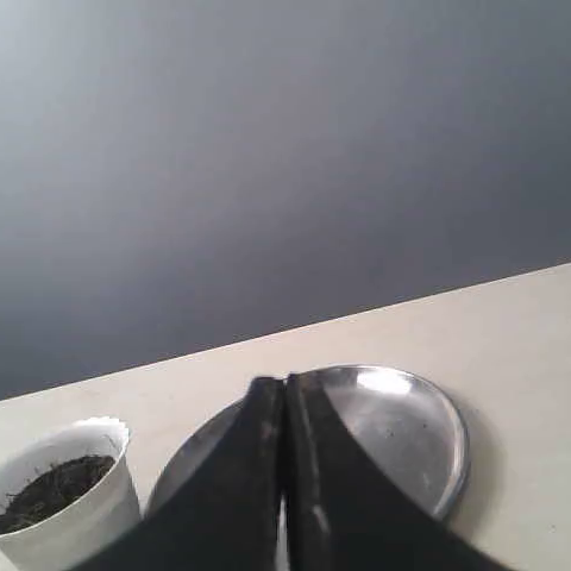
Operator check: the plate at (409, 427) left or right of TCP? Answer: right
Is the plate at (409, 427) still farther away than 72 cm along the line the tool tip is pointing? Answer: no
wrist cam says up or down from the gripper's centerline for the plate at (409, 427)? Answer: down
